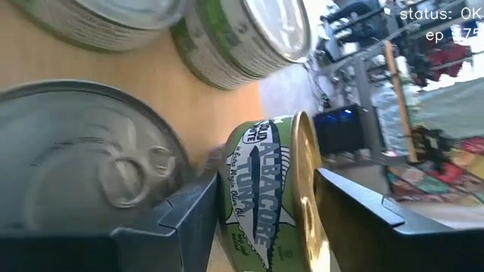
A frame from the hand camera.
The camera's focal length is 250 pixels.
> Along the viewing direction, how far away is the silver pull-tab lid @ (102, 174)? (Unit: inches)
3.6 in
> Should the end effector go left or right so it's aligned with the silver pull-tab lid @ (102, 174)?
left
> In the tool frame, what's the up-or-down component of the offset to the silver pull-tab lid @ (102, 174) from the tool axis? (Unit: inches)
up 0.4 in
